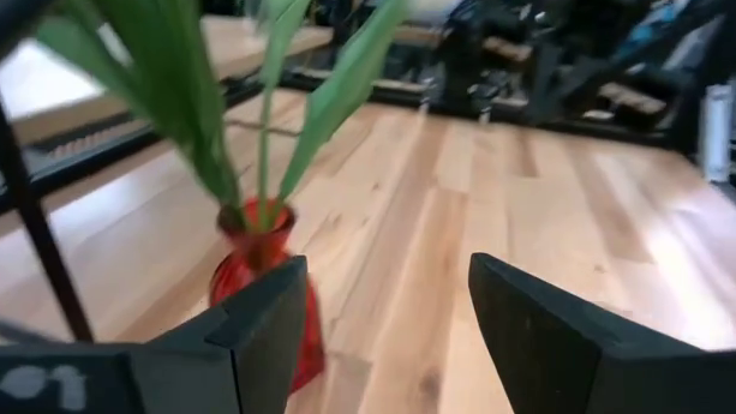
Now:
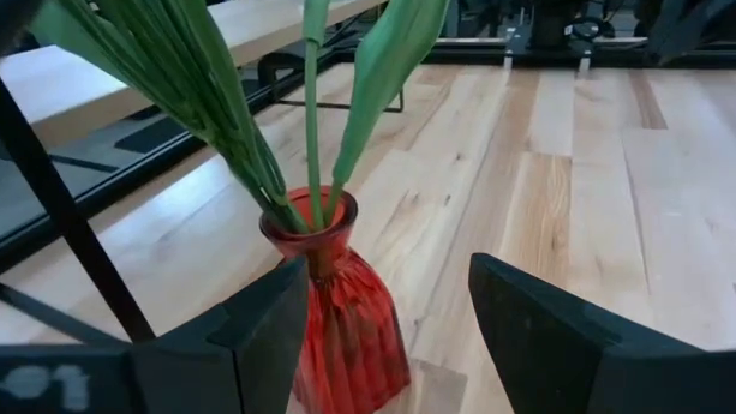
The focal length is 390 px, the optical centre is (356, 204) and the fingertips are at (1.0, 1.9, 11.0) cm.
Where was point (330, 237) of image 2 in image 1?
[272, 239]
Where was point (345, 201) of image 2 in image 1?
[287, 210]
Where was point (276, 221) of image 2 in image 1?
[231, 219]
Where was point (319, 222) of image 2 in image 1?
[264, 225]
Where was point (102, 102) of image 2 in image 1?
[71, 108]
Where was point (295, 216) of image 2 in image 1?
[246, 217]
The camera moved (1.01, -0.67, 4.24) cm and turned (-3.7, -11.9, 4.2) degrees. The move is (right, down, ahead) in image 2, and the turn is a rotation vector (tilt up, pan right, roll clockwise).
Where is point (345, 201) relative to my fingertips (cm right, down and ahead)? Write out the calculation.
Same point in image 1: (287, 210)
Lens distortion: small
With the camera's turn undone = (287, 210) rotated by (3.7, 11.9, -4.2) degrees = (368, 187)
Parallax in x = 368 − 345 = 23 px
Pixels from centre = 368 − 356 = 12 px
Depth = (focal length × move right − pixels from centre × move ahead) ÷ parallax = (390 × 1.01 − 12 × 4.24) ÷ 23 = (393.9 − 50.88) ÷ 23 = 343.02 ÷ 23 = 14.9 cm
Right of the camera = (x − centre x) × depth ÷ focal length = (345 − 356) × 14.9 ÷ 390 = -0.4 cm
Down from the camera = (y − centre y) × depth ÷ focal length = (201 − 204) × 14.9 ÷ 390 = -0.1 cm
From the fingertips = (right, down, depth) − fingertips = (-0.4, -0.1, 14.9) − (1.0, 1.9, 11.0) = (-1.4, -2.0, 3.9) cm
Would closing now pinch that exact spot? no
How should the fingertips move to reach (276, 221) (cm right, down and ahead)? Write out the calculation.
Same point in image 1: (231, 219)
Lens distortion: small
With the camera's turn undone = (231, 219) rotated by (3.7, 11.9, -4.2) degrees = (316, 199)
Parallax in x = 316 − 276 = 40 px
Pixels from centre = 316 − 356 = -40 px
Depth = (focal length × move right − pixels from centre × move ahead) ÷ parallax = (390 × 1.01 − (-40) × 4.24) ÷ 40 = (393.9 − (-169.6)) ÷ 40 = 563.5 ÷ 40 = 14.1 cm
Right of the camera = (x − centre x) × depth ÷ focal length = (276 − 356) × 14.1 ÷ 390 = -2.9 cm
Down from the camera = (y − centre y) × depth ÷ focal length = (221 − 204) × 14.1 ÷ 390 = 0.6 cm
From the fingertips = (right, down, depth) − fingertips = (-2.9, 0.6, 14.1) − (1.0, 1.9, 11.0) = (-3.9, -1.3, 3.1) cm
Would closing now pinch that exact spot? no
